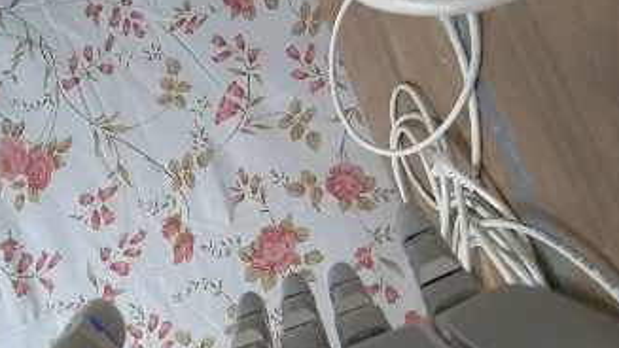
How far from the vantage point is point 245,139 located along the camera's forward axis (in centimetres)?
56.1

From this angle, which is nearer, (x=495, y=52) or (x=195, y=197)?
(x=495, y=52)

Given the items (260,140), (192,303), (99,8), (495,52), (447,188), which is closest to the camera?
(495,52)

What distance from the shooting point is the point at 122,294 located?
504mm

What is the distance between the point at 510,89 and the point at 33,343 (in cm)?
57.2

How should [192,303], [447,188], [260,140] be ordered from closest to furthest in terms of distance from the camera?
1. [447,188]
2. [192,303]
3. [260,140]

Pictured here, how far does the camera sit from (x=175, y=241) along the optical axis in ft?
1.719

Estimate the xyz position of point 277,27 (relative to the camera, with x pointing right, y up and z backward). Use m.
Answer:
(-0.048, 0.175, -0.599)

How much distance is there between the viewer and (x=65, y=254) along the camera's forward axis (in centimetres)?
51.8

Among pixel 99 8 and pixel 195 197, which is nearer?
pixel 195 197

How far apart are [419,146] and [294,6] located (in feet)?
1.152

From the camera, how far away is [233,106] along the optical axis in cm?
57.3

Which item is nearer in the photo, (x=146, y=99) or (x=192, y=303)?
(x=192, y=303)

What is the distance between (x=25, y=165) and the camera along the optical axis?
55.3 cm

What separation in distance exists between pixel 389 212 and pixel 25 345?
49.6 cm

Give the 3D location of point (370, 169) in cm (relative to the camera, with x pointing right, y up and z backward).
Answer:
(7.2, 0.2, -55.2)

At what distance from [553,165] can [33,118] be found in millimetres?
619

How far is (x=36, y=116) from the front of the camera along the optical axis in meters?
0.573

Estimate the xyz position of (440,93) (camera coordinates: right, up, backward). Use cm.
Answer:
(9.4, 5.2, -34.7)

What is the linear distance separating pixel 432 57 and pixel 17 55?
0.584 metres

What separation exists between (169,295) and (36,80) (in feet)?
1.166

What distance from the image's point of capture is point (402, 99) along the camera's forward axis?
0.423 m

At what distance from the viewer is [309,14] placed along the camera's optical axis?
0.603 metres
